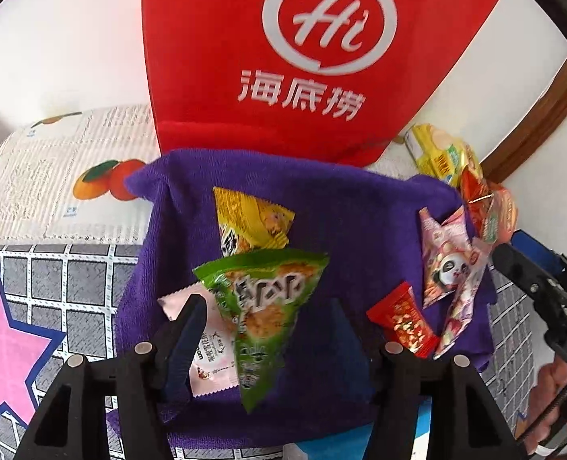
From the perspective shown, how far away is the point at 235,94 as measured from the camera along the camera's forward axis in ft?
0.511

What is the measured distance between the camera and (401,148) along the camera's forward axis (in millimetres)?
331

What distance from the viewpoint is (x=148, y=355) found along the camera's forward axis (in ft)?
0.213

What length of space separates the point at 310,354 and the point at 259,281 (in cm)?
8.9

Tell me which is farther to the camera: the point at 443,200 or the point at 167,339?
the point at 443,200

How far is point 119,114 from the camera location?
0.725 ft

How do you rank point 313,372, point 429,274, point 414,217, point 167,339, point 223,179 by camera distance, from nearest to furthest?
point 167,339, point 313,372, point 223,179, point 429,274, point 414,217

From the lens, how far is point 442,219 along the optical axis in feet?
0.815

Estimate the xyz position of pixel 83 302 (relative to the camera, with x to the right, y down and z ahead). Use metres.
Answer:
(-0.148, 0.053, 0.132)

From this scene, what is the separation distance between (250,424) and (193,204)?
0.534 feet

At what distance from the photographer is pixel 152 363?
6.4 cm

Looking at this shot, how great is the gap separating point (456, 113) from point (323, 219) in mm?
359

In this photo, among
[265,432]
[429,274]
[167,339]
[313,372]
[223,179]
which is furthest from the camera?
[429,274]

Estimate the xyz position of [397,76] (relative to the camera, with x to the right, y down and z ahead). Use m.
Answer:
(0.087, -0.115, 0.144)

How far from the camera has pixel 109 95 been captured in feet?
0.691

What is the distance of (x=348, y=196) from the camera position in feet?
0.741

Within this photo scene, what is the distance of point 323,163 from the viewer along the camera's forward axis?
20.9 cm

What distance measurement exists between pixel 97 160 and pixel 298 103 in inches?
7.92

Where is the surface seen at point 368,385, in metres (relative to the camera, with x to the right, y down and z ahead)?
(0.028, 0.049, 0.064)

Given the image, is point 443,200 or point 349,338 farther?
point 443,200

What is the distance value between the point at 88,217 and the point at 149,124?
126 mm
